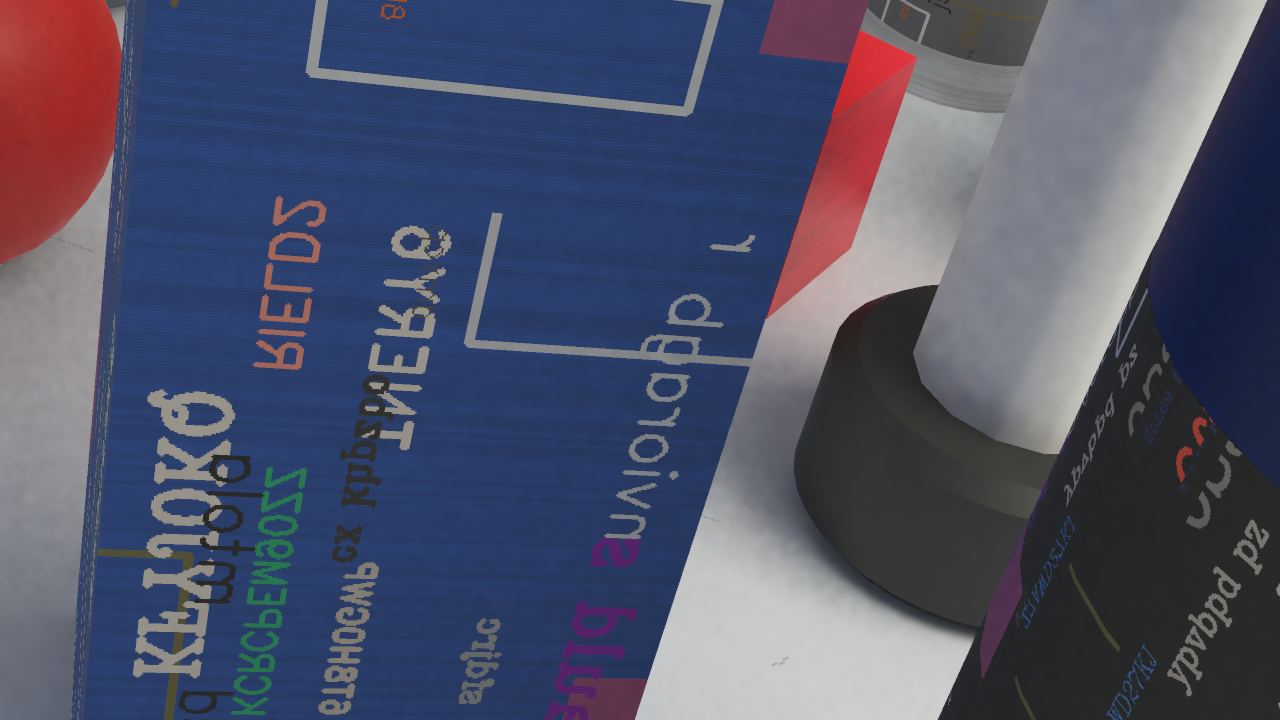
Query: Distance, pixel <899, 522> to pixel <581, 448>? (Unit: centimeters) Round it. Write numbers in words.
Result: Fifteen centimetres
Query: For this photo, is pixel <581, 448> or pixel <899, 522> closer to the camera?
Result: Pixel <581, 448>
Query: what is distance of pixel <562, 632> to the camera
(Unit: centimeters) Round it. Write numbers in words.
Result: Twenty-four centimetres
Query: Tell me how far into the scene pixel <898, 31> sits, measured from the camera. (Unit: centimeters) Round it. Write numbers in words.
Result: Fifty-four centimetres
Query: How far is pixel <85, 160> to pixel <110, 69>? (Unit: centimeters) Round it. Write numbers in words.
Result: Two centimetres
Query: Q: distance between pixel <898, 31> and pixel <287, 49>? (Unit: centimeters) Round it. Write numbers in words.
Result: Thirty-seven centimetres
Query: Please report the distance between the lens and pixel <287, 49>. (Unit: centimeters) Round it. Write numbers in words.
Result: Eighteen centimetres
